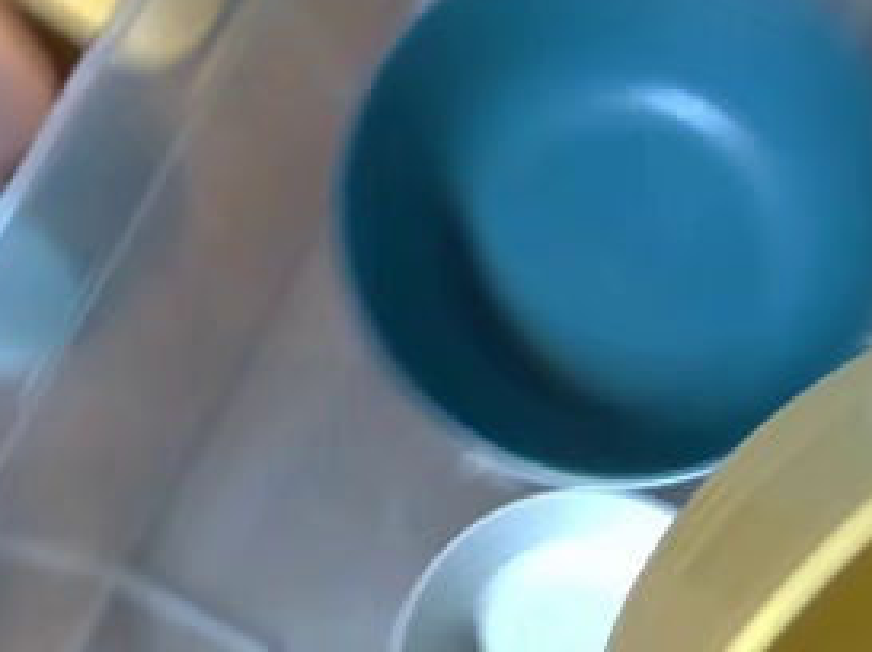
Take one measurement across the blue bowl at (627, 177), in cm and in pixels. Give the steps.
True size ≈ 15.9 cm
Edges: (403, 369), (839, 20)
Size in the image = √((839 − 403)² + (369 − 20)²) = 558 px
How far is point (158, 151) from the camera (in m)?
0.302
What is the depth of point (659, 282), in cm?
33.7
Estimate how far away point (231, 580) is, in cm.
39.1
